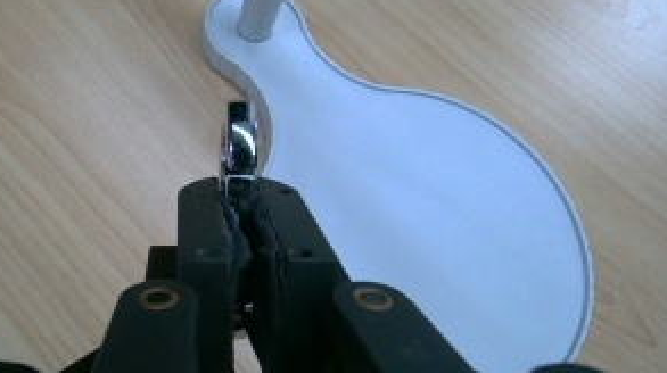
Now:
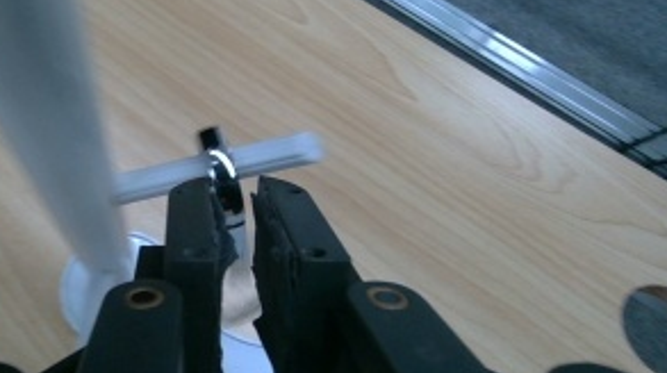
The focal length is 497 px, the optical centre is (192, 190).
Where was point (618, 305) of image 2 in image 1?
out of view
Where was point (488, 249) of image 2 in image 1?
[570, 61]
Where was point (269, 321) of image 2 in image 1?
on the gripper
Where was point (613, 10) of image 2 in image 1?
out of view
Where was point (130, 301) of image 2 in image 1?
on the gripper
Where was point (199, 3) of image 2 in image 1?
out of view
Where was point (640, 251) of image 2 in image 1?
out of view
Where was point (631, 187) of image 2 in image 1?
out of view
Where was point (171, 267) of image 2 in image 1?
on the gripper
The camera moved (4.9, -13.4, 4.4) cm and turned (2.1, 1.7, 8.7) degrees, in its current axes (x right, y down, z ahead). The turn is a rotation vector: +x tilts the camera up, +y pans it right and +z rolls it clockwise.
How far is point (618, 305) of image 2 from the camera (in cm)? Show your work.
Match in image 1: out of view, so can't triangulate
Depth by eye ≈ 25.8 cm
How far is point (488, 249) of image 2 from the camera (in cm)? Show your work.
Match in image 1: (570, 61)
Lens distortion: small
With the camera's turn undone = (570, 61) rotated by (-2.1, -1.7, -8.7) degrees = (522, 30)
Parallax in y = 30 − 249 = -219 px
Pixels from centre = 30 − 190 = -160 px
Depth = (focal length × move down − pixels from centre × move ahead) / parallax = (497 × (-13.4) − (-160) × 4.4) / (-219) = (-6659.8 − (-704)) / (-219) = -5955.8 / (-219) = 27.2 cm
